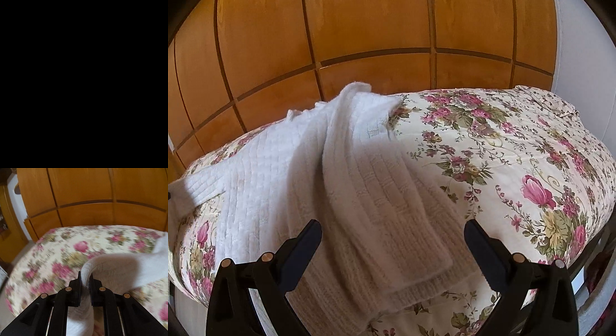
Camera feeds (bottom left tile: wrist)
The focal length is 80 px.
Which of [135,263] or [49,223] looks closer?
[135,263]

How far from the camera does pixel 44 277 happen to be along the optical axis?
22.9 centimetres

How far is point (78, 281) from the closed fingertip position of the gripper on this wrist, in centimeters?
4.1

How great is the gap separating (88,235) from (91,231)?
0.128ft

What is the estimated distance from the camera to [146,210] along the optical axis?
32.4 cm

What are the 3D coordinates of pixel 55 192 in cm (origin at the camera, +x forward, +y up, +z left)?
(41.5, 42.0, 20.1)

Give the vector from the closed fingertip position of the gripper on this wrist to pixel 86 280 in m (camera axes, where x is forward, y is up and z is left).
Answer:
(-0.033, 0.000, -0.002)

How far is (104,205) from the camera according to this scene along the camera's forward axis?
414 mm

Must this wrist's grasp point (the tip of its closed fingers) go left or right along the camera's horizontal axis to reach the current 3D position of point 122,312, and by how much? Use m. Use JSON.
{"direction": "right", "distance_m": 0.033}

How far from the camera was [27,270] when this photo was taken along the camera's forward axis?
25.6 cm

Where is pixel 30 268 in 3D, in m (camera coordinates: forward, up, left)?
(0.264, -0.065, 0.220)

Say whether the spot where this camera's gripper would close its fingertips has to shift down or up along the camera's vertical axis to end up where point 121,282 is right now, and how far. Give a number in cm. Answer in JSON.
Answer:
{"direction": "down", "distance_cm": 2.5}

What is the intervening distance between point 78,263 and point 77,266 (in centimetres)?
1.1

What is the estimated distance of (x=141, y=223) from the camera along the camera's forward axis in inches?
15.57

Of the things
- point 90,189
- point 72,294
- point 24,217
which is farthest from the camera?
point 24,217

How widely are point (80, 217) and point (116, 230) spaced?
29.0 centimetres

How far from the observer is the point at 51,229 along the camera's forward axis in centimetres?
46.4

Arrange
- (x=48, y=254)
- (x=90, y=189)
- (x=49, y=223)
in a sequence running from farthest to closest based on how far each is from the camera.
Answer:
(x=49, y=223) > (x=90, y=189) > (x=48, y=254)

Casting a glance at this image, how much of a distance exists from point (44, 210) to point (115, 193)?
1.817 ft

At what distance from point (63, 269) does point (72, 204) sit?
1.435 feet

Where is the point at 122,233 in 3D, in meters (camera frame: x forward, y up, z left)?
(0.319, 0.082, -0.169)

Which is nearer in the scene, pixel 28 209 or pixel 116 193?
pixel 116 193

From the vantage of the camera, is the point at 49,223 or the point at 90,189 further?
the point at 49,223

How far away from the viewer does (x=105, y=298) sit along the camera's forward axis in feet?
0.20

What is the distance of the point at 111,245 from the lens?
282 mm

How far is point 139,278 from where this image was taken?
5.53 inches

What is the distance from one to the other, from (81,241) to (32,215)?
25.75 inches
